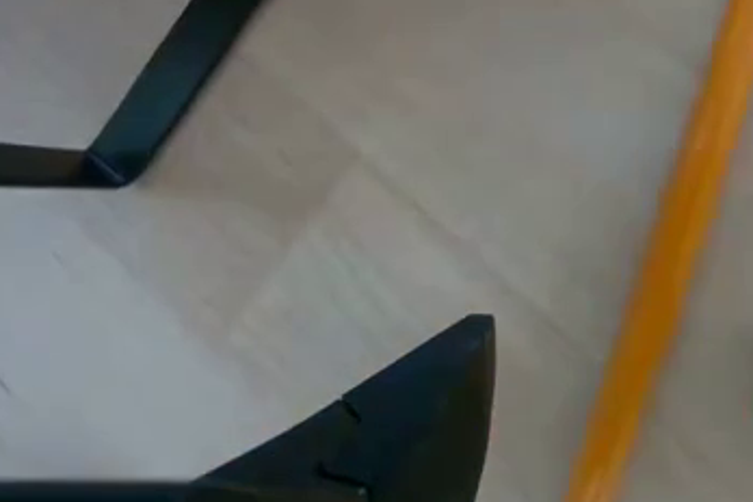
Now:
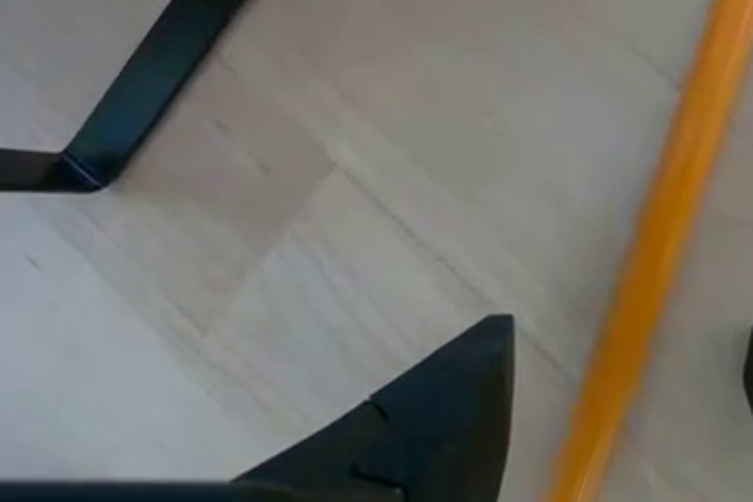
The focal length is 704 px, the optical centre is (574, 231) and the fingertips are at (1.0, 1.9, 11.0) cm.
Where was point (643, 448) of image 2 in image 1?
[669, 431]
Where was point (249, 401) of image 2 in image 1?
[274, 390]
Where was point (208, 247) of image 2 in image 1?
[233, 240]
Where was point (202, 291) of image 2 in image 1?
[227, 283]
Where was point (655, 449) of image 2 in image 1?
[681, 432]
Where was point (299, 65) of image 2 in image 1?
[317, 59]
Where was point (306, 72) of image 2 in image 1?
[324, 65]
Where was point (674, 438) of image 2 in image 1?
[700, 420]
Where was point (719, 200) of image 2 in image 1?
[742, 183]
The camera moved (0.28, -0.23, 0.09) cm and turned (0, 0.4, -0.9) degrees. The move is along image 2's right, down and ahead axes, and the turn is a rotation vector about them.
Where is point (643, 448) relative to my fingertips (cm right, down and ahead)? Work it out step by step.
Match in image 1: (669, 431)
Lens distortion: small
With the camera's turn undone = (669, 431) rotated by (0, -0.4, 0.9) degrees = (661, 432)
Shift in x = 661 - 643 = 18 px
Pixels from centre = 661 - 574 = 87 px
Depth = (focal length × move right - pixels from centre × move ahead) / shift = (704 × 0.28 - 87 × 0.09) / 18 = (197.12 - 7.83) / 18 = 189.29 / 18 = 10.5 cm
Right of the camera = (x - centre x) × depth / focal length = (643 - 574) × 10.5 / 704 = 1.0 cm
Down from the camera = (y - centre y) × depth / focal length = (448 - 231) × 10.5 / 704 = 3.2 cm
Offset = (right, down, depth) - fingertips = (1.0, 3.2, 10.5) - (1.0, 1.9, 11.0) = (0.0, 1.3, -0.5) cm
If I closed now, would that point be between the fingertips? maybe
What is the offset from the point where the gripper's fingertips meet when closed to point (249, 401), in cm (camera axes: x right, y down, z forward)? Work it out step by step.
Match in image 1: (274, 390)
Lens distortion: small
With the camera's turn undone = (274, 390) rotated by (0, -0.4, 0.9) degrees = (266, 386)
Shift in x = 266 - 249 = 17 px
Pixels from centre = 266 - 574 = -308 px
Depth = (focal length × move right - pixels from centre × move ahead) / shift = (704 × 0.28 - (-308) × 0.09) / 17 = (197.12 - (-27.72)) / 17 = 224.84 / 17 = 13.2 cm
Right of the camera = (x - centre x) × depth / focal length = (249 - 574) × 13.2 / 704 = -6.1 cm
Down from the camera = (y - centre y) × depth / focal length = (401 - 231) × 13.2 / 704 = 3.2 cm
Offset = (right, down, depth) - fingertips = (-6.1, 3.2, 13.2) - (1.0, 1.9, 11.0) = (-7.1, 1.3, 2.2) cm
If I closed now, would that point be between the fingertips? no
